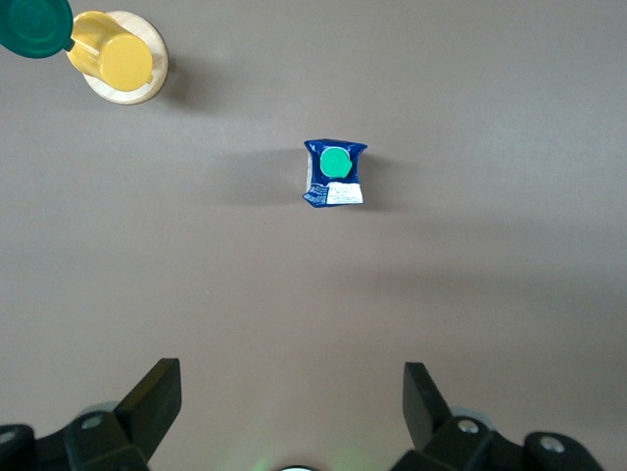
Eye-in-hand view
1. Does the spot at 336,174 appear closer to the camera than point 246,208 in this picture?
yes
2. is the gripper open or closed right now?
it's open, with a wide gap between the two black fingers.
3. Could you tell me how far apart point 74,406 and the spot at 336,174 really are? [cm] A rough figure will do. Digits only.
66
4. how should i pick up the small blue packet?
grip it gently by its left and right sides so the wrapper doesn't get crushed.
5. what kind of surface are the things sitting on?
a plain, smooth grey surface
